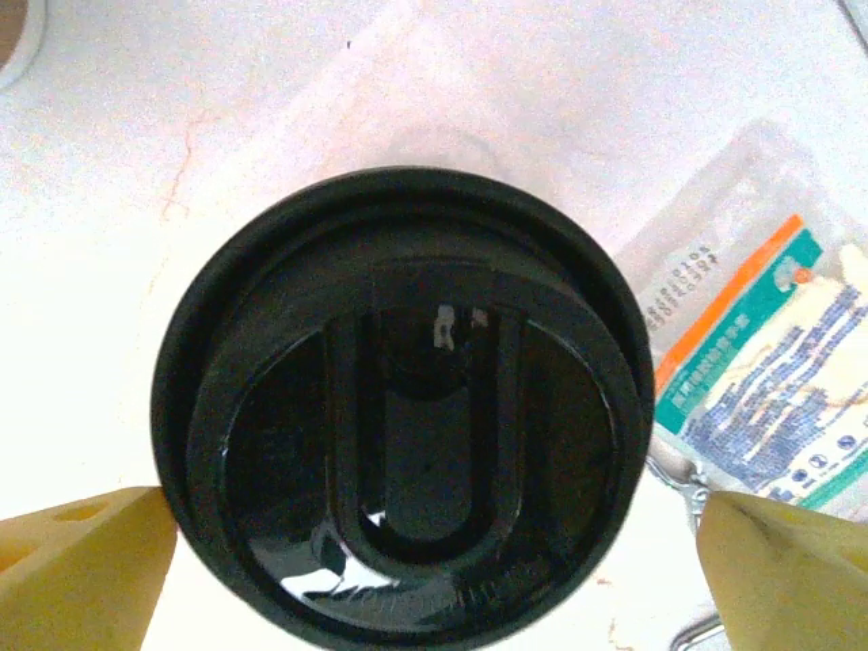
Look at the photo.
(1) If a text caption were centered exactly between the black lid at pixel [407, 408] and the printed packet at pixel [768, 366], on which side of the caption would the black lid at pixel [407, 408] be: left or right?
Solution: left
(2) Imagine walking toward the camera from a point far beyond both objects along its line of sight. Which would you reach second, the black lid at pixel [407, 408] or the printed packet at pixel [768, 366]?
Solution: the black lid
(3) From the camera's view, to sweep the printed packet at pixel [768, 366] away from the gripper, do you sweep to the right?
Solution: yes
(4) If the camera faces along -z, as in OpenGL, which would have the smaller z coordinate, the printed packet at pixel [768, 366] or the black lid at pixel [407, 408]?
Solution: the printed packet
